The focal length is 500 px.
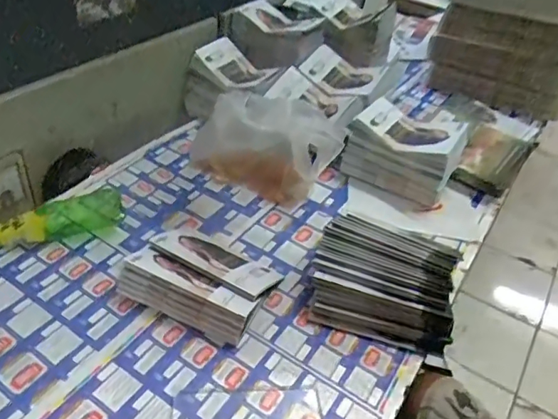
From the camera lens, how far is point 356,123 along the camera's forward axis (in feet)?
3.046

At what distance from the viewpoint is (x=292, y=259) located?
0.755 metres

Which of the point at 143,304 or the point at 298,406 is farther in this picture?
the point at 143,304

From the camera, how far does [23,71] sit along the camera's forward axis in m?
0.774

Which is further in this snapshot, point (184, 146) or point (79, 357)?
point (184, 146)

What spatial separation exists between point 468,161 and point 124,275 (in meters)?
0.656

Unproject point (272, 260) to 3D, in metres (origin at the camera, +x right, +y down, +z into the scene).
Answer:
(-0.011, 0.076, 0.741)

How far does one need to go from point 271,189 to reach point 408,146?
250mm

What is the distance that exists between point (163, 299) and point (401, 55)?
1.203 m

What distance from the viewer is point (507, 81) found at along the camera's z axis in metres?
1.251

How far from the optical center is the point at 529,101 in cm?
119.8

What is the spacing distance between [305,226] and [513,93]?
721mm

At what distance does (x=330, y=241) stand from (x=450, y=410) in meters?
0.257

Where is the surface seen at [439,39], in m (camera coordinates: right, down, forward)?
(0.385, -0.409, 1.222)

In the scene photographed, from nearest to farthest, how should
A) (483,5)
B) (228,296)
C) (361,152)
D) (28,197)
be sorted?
(228,296) → (28,197) → (361,152) → (483,5)

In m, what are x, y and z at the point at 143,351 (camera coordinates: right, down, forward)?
(-0.166, 0.174, 0.596)

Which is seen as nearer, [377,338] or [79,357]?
[79,357]

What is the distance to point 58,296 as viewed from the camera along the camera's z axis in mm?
647

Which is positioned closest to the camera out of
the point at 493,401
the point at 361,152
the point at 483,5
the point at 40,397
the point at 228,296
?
the point at 40,397

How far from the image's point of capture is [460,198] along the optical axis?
36.79 inches

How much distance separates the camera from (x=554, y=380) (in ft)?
5.023

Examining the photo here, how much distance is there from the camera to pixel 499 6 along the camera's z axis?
1.335 m

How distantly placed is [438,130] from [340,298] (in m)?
0.404
